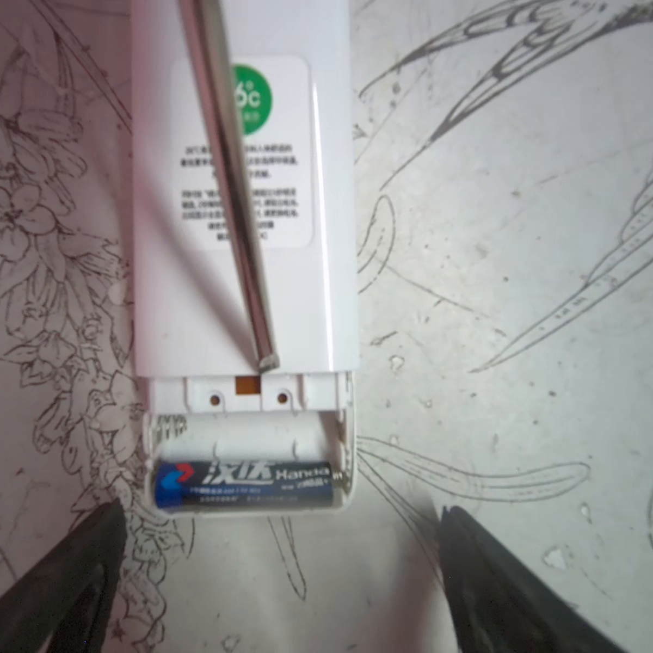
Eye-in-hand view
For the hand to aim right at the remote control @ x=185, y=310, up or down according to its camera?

up

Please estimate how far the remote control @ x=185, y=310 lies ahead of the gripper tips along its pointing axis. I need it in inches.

0.7 inches

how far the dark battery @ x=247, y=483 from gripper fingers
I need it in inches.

0.6 inches

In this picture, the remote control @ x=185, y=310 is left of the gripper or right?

left

